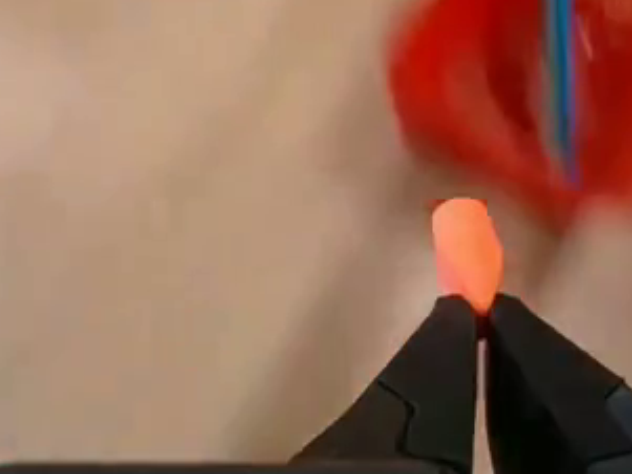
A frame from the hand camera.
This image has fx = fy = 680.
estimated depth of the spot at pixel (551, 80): 0.29 m
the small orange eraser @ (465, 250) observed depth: 0.11 m
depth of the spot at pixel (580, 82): 0.31 m
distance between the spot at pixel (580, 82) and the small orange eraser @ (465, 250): 0.24 m
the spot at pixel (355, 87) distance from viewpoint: 0.31 m
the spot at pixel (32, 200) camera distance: 0.28 m
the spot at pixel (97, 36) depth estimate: 0.30 m
